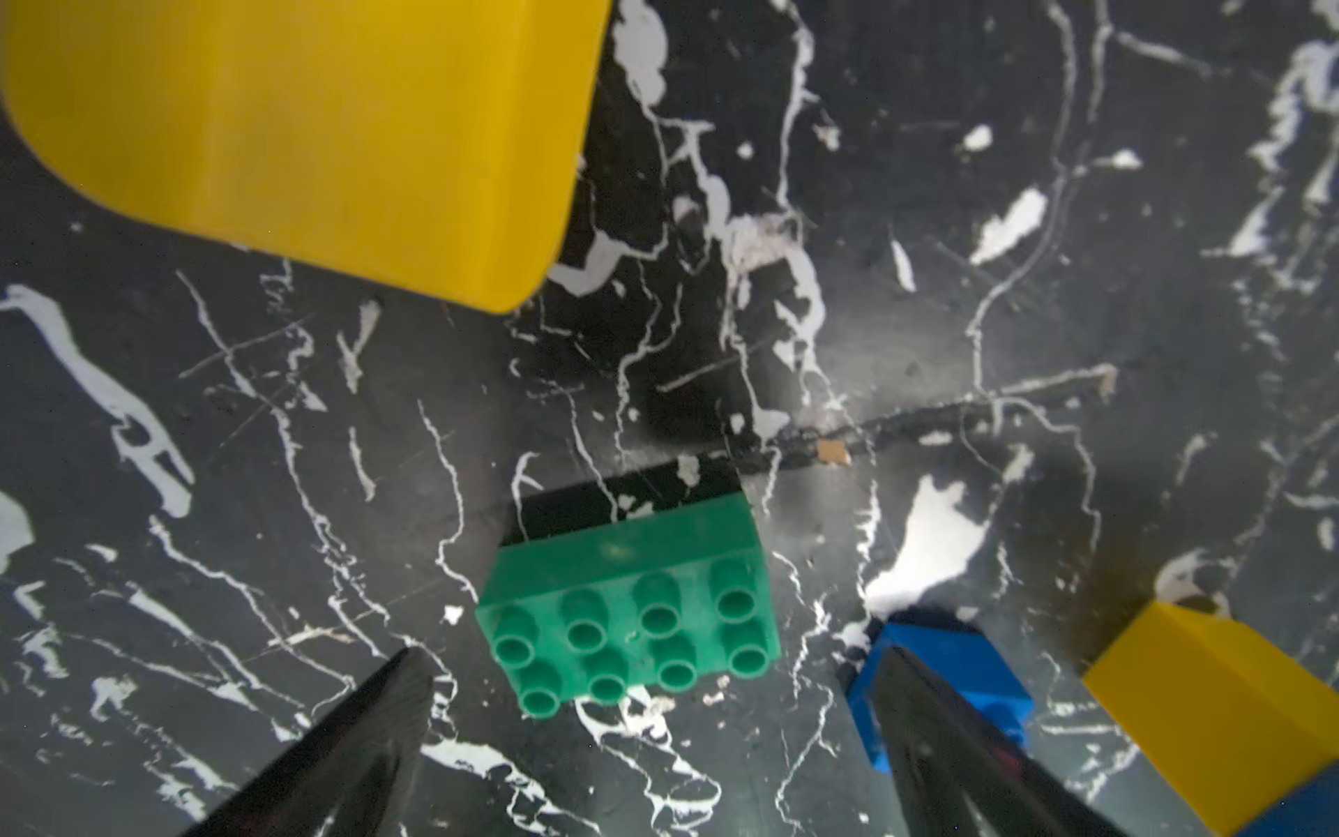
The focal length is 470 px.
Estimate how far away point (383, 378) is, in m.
0.10
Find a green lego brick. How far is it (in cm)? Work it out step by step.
Location: (630, 602)
Edge pixels: (485, 635), (769, 580)
Size in pixels = sqrt((769 - 485)**2 + (635 - 580)**2) = 289 px
True size ~ 6.0 cm
Distance from the camera = focal length * true size / size in pixels = 470 * 6.0 / 289 = 9.8 cm
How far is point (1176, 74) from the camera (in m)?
0.08
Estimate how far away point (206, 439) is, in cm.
10.3
